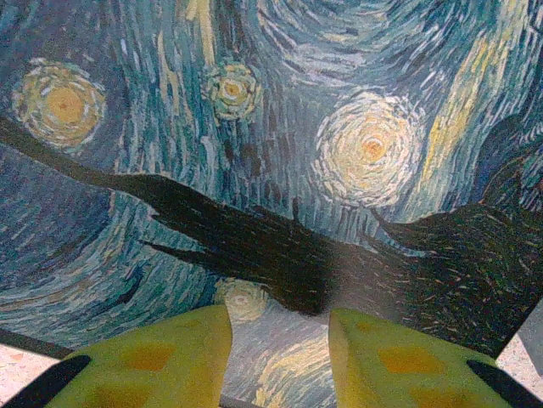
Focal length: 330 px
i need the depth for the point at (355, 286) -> It's 99 mm away.
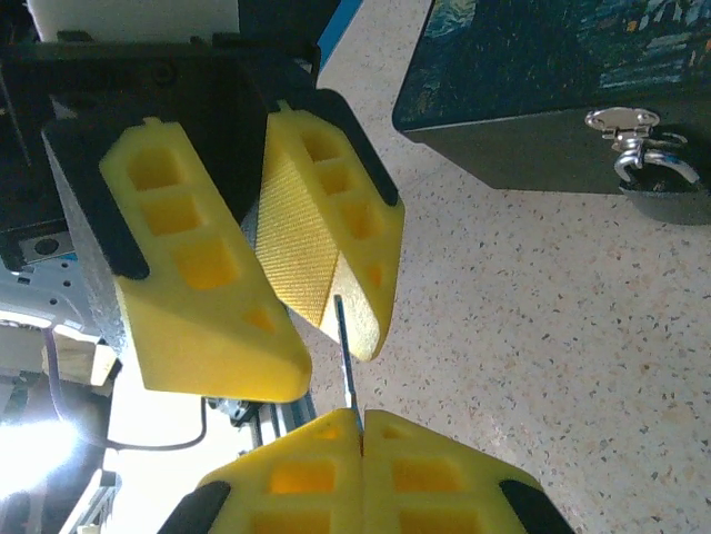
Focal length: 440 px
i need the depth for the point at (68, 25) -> It's 118 mm away.
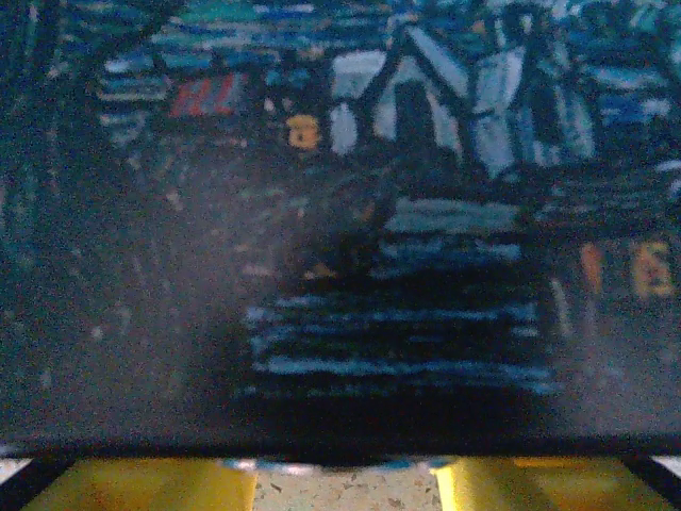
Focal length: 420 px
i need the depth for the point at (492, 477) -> It's 59 mm away.
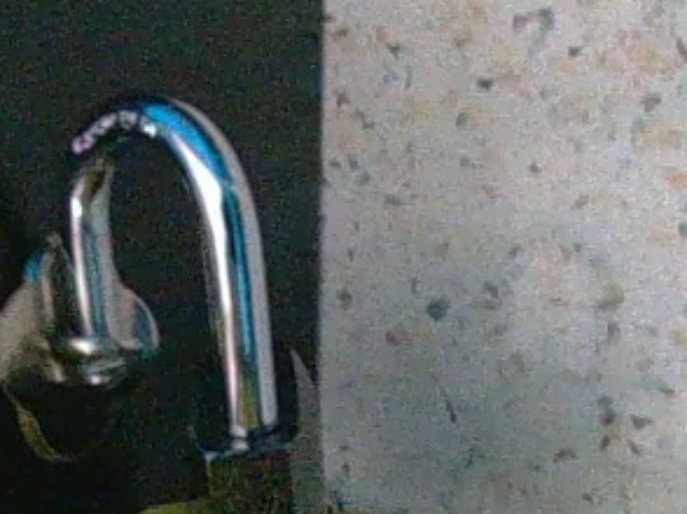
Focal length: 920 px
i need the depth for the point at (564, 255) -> It's 127 mm away.
